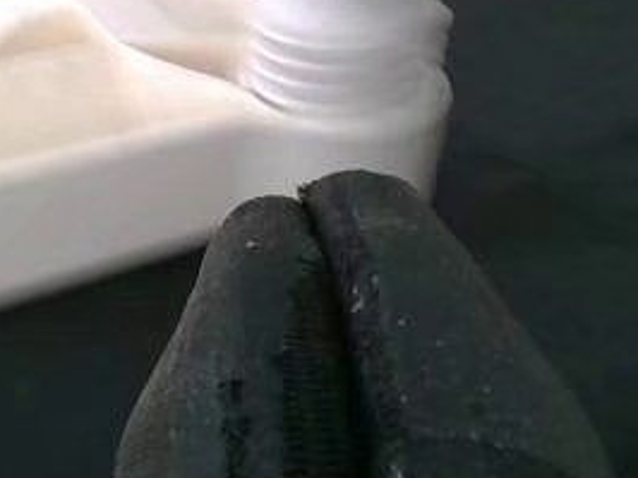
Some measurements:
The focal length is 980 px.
Compared with the spot at pixel 464,395, the spot at pixel 32,471 is farther from the lens by 14 centimetres.
By my estimate, the spot at pixel 269,459 is 6 centimetres from the camera.
Looking at the spot at pixel 507,130 and the spot at pixel 612,330, the one further back is the spot at pixel 507,130.
In this image, the depth of the spot at pixel 272,1 is roughly 23 centimetres.
The depth of the spot at pixel 8,90 is 23 centimetres.
